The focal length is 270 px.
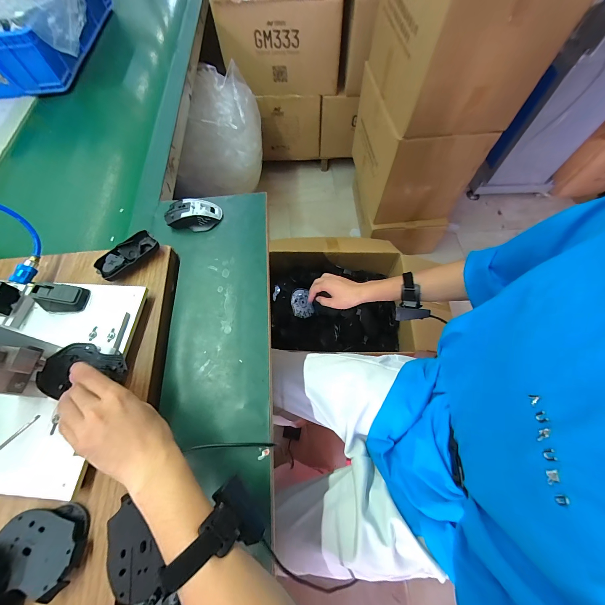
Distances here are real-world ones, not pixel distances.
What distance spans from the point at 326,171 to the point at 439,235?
0.818 metres

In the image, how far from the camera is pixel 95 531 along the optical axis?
0.342 meters

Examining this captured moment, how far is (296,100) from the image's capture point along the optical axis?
1333 mm

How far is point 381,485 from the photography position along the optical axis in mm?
508

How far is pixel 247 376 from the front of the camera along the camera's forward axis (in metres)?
0.445

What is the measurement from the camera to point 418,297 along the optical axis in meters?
0.560

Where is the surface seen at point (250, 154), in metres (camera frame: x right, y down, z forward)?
(-0.210, -0.593, 1.083)

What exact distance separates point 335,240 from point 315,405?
69.0cm

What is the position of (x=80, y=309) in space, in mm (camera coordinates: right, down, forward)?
(-364, 11, 443)

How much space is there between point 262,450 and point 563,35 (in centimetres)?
133.2

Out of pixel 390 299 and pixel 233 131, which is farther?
pixel 233 131

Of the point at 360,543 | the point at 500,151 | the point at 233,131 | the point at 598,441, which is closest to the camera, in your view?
the point at 598,441

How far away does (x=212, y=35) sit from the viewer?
105.3cm

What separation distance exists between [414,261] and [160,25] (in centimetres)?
204.7

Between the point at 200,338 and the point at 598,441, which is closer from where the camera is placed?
the point at 598,441

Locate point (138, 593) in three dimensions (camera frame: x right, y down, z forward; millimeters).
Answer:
(-197, 349, 323)

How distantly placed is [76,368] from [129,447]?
113 millimetres

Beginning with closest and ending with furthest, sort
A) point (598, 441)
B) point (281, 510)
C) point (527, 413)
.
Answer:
point (598, 441) < point (527, 413) < point (281, 510)

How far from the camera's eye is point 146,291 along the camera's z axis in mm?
463

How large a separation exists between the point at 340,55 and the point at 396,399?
62.74 inches

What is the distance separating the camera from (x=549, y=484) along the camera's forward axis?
21.5 cm

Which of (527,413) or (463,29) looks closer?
(527,413)

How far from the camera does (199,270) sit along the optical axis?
1.748 ft
